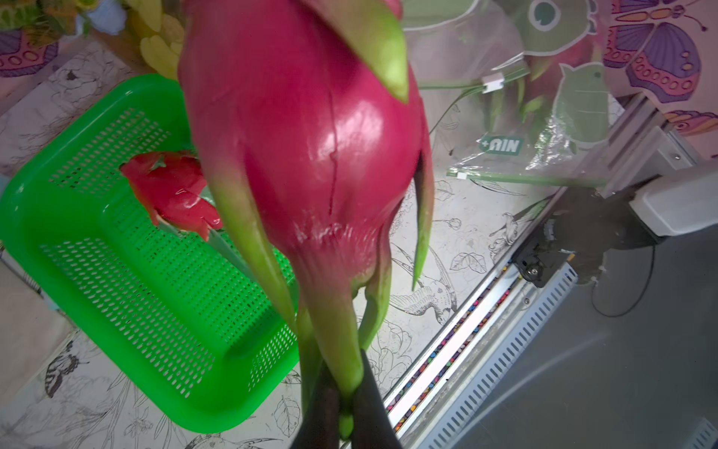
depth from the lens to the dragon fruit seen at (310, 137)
approx. 5.5 centimetres

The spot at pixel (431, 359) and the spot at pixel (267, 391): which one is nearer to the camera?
the spot at pixel (267, 391)

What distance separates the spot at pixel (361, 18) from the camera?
approx. 5.1 centimetres

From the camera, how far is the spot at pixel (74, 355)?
approx. 36.9 centimetres

